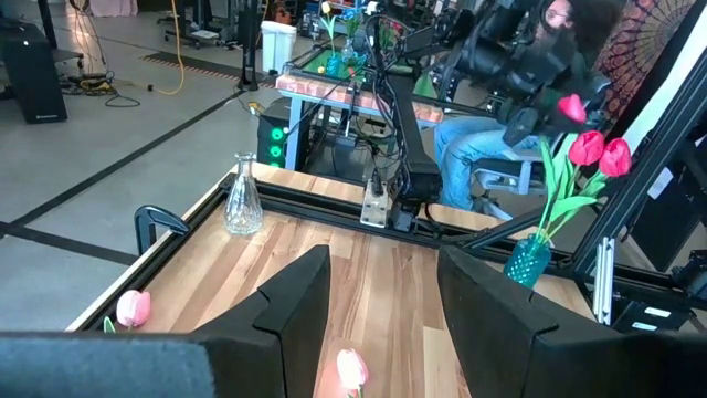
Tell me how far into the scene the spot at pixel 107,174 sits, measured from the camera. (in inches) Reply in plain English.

From where the picture was taken, the spot at pixel 107,174 is about 88.5in away.

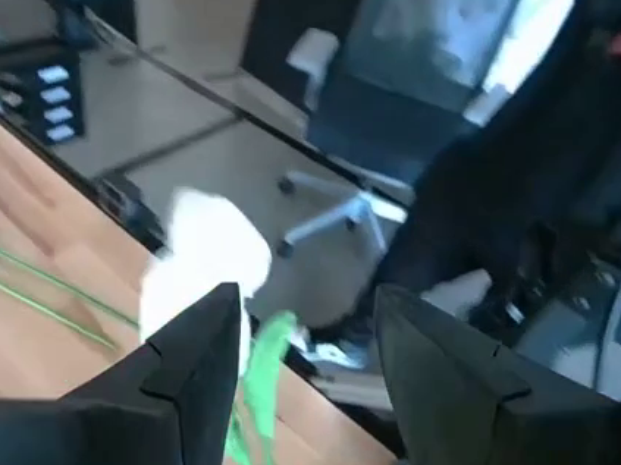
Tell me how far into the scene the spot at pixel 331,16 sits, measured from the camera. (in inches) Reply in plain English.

From where the picture was taken, the spot at pixel 331,16 is about 86.7in away.

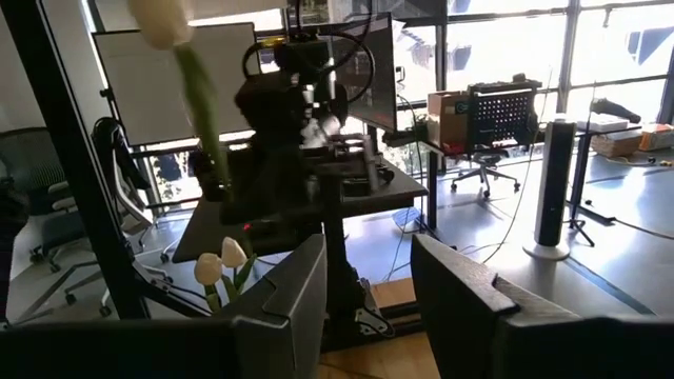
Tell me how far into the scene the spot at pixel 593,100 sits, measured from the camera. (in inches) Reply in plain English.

From where the picture was taken, the spot at pixel 593,100 is about 164.0in away.

